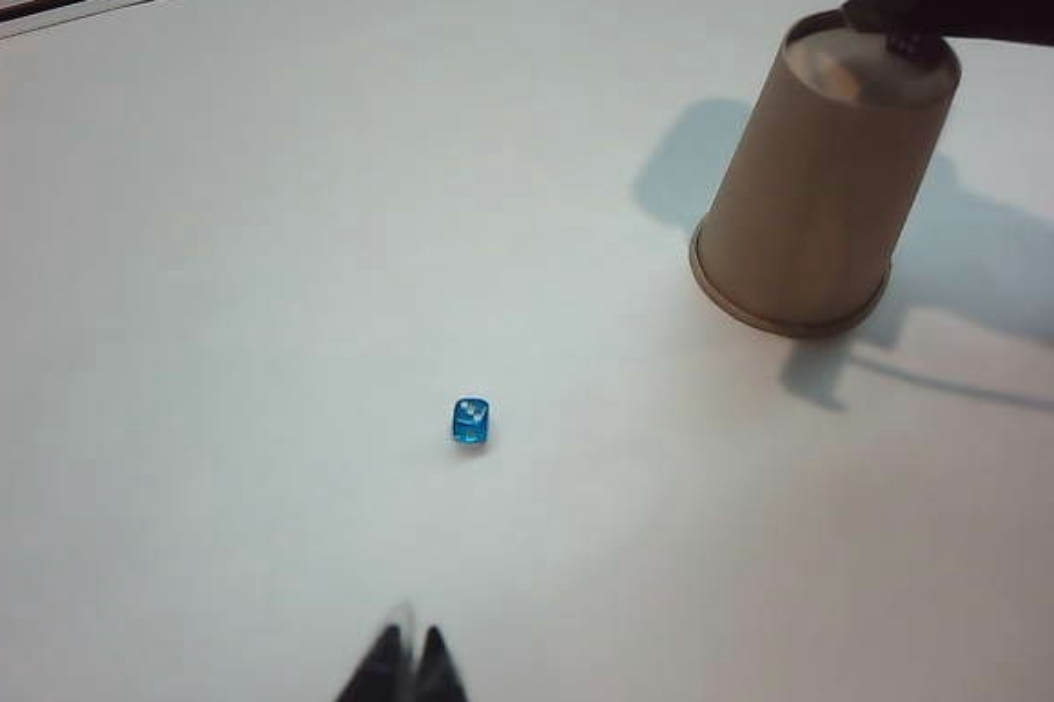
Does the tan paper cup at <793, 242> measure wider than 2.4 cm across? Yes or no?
Yes.
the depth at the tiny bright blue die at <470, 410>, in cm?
Around 27.1 cm.
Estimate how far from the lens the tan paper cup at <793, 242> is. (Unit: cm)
Around 28.1 cm.
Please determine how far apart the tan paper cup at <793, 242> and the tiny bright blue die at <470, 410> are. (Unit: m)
Around 0.124 m.
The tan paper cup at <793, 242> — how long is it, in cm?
Around 10.5 cm.
